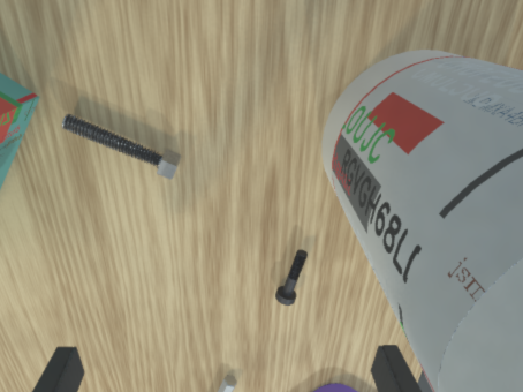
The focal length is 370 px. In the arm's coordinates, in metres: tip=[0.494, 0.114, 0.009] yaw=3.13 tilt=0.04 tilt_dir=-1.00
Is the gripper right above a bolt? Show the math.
Bolt: pixel (287, 289)
Going straight down, the gripper lands at: (232, 276)
Offset right in the picture ≈ 0.020 m
Offset up in the picture ≈ -0.001 m
Picture right, in the arm's axes = (cos(yaw), sin(yaw)) = (cos(3.13), sin(3.13)) = (-1.000, 0.012)
Picture up, in the arm's axes = (-sin(yaw), cos(yaw)) = (-0.012, -1.000)
Move = offset right * picture right + offset up * picture up = 0.020 * (-1.000, 0.012) + (-0.001) * (-0.012, -1.000) = (-0.020, 0.001) m
Goal = tip + move = (0.494, 0.114) + (-0.020, 0.001) = (0.474, 0.115) m
Distance to move = sqrt((-0.020)^2 + 0.001^2) = 0.02002 m
Lined up (within 0.02 m)? 0.02002 >= 0.02, so no
